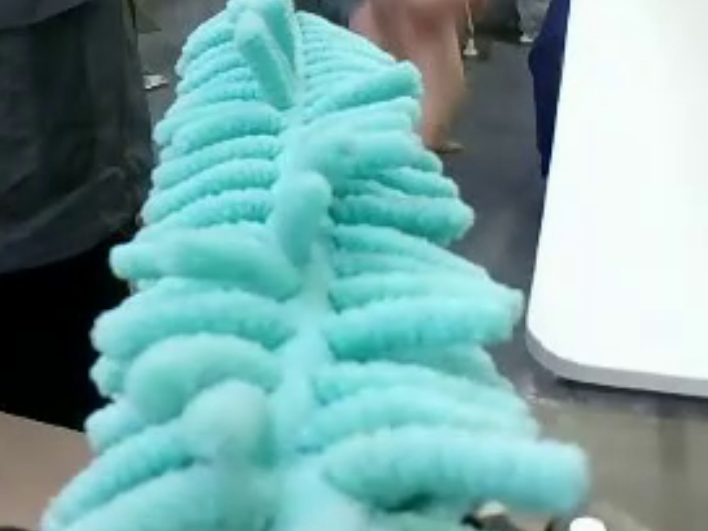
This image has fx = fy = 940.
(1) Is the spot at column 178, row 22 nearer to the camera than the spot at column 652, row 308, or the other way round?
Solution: The spot at column 652, row 308
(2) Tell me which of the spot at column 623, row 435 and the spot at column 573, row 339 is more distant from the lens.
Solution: The spot at column 623, row 435
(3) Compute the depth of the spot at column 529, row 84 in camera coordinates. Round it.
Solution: ~10 ft
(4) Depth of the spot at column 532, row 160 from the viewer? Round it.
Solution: ~9 ft
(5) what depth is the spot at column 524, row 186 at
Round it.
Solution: ~8 ft
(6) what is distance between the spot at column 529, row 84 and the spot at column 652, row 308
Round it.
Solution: ~8 ft
